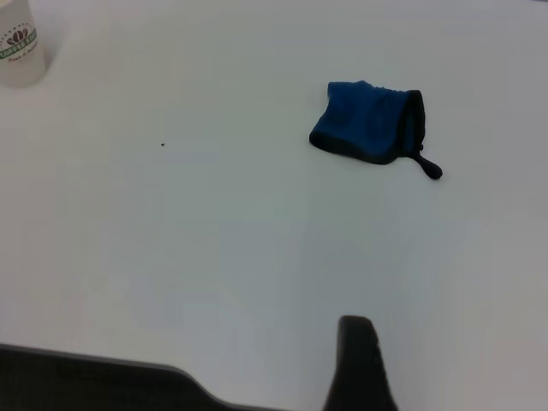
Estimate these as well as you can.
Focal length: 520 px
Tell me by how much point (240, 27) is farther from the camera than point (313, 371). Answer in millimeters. approx. 208 millimeters
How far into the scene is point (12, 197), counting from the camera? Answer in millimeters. approx. 482 millimeters
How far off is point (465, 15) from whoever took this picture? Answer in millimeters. approx. 622 millimeters
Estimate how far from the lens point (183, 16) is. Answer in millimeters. approx. 621 millimeters
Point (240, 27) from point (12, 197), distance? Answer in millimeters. approx. 313 millimeters
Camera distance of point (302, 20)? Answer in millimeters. approx. 619 millimeters
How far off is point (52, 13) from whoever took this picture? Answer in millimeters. approx. 619 millimeters
